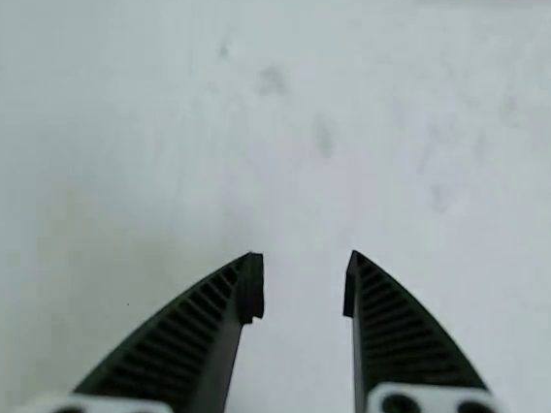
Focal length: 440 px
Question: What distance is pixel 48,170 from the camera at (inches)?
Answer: 9.3 inches

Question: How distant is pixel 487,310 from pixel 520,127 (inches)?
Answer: 3.5 inches

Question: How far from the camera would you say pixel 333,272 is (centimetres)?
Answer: 20.2 centimetres

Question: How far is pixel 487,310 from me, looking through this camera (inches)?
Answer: 7.4 inches

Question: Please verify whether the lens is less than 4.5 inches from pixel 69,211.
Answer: no

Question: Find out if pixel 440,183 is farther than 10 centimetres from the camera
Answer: yes

